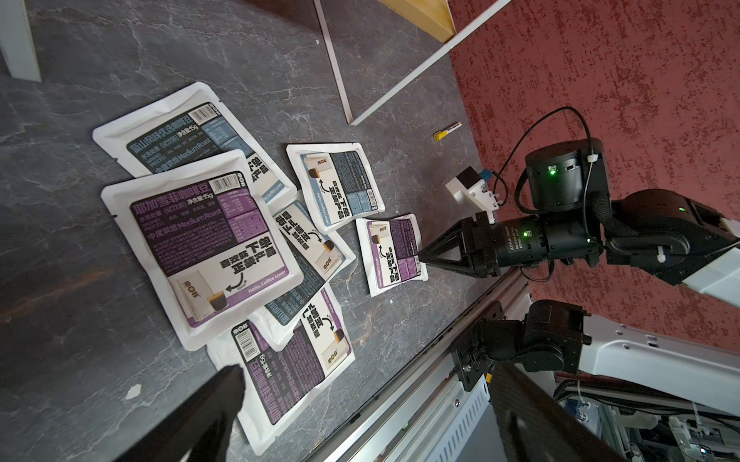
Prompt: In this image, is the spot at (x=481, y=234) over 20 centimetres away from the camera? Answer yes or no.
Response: Yes.

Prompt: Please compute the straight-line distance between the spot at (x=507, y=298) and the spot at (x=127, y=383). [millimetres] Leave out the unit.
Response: 622

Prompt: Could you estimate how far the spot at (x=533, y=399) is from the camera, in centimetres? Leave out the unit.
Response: 7.3

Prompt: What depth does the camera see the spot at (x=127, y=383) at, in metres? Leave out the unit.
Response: 0.170

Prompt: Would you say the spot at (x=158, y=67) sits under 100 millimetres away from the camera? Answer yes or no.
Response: No.

